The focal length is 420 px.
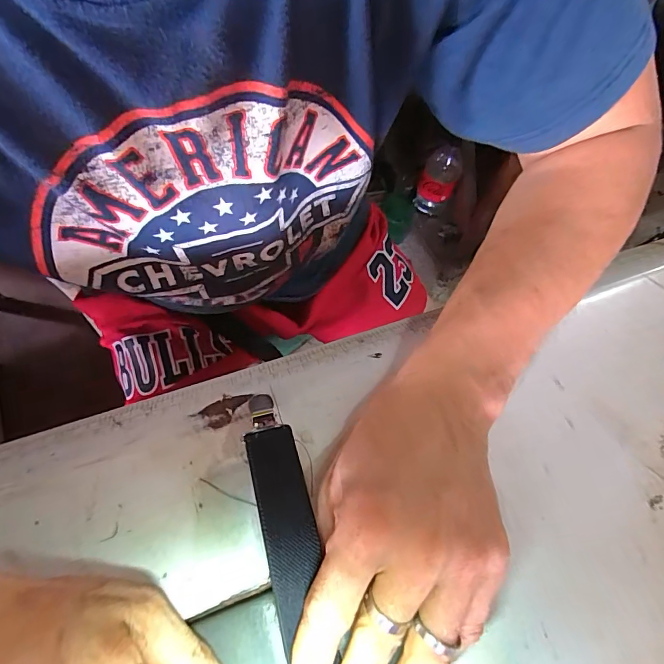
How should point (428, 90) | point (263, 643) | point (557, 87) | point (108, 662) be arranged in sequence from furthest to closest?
1. point (428, 90)
2. point (557, 87)
3. point (263, 643)
4. point (108, 662)

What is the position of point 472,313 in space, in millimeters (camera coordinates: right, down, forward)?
(77, -10, 229)

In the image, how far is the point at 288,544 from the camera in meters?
0.189

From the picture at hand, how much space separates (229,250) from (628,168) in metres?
0.269

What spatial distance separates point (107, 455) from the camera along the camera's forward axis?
0.236 meters

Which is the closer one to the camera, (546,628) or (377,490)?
(377,490)

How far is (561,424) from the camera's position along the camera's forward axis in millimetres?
257

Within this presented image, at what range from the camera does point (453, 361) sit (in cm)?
22.0

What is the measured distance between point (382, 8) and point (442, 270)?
3.373ft

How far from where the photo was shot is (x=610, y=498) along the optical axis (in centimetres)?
24.1

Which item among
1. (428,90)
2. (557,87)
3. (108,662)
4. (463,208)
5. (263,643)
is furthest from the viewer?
(463,208)

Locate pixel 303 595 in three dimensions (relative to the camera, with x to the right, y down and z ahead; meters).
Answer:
(-0.013, 0.117, 0.184)

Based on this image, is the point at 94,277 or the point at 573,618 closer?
the point at 573,618

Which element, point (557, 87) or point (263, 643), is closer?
point (263, 643)

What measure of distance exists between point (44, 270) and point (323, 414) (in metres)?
0.206

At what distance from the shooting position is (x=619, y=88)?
9.70 inches

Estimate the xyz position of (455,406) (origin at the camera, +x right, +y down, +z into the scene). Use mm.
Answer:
(62, 37, 208)

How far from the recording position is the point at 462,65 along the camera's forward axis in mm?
258

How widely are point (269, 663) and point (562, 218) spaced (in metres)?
0.292

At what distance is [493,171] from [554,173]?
2.976 ft

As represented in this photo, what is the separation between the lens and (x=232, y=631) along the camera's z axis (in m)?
0.205

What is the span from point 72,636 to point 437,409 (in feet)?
0.587

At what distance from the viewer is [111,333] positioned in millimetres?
436
